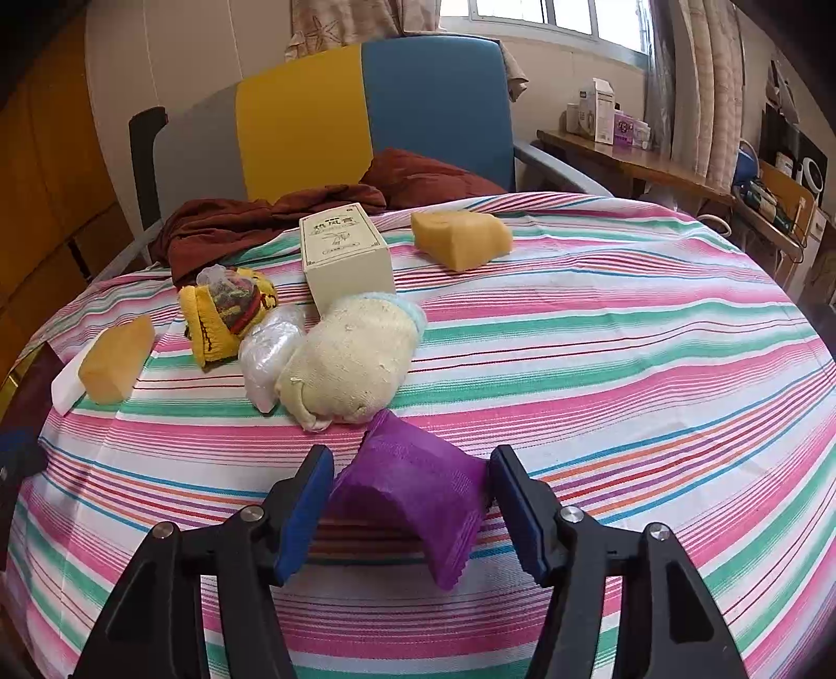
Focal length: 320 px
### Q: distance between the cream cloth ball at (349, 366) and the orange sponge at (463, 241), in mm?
142 mm

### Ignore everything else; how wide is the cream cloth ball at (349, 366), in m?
0.05 m

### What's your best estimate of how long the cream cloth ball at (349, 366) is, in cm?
8 cm

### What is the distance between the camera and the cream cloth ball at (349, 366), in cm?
13 cm

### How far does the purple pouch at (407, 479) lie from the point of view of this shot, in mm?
97 mm

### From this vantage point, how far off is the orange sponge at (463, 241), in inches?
9 in

